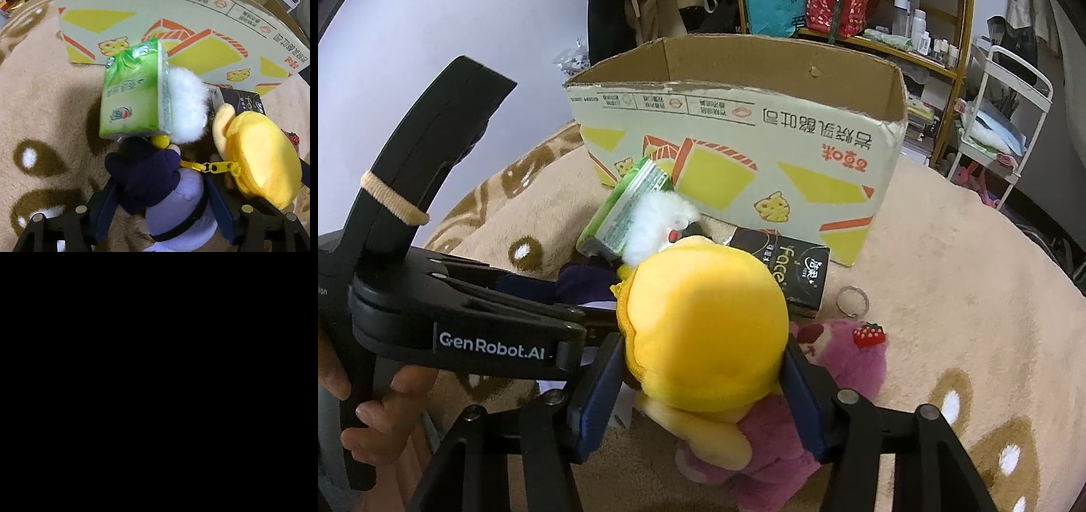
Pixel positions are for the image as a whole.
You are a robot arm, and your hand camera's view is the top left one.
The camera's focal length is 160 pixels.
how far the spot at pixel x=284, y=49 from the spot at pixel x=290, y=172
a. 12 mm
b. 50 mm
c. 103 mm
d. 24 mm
c.
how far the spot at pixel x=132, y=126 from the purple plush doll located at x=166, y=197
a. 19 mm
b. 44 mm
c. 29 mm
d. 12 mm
b.
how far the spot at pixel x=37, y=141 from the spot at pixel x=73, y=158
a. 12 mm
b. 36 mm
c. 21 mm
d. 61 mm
b.
